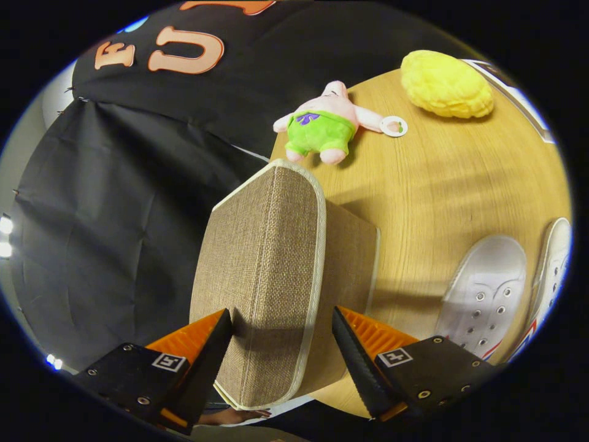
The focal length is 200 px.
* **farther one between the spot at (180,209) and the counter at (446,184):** The spot at (180,209).
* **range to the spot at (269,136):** 0.84 m.
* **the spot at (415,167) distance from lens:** 0.23 m.
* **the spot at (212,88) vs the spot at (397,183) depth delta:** 0.30 m.
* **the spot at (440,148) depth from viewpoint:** 0.21 m.
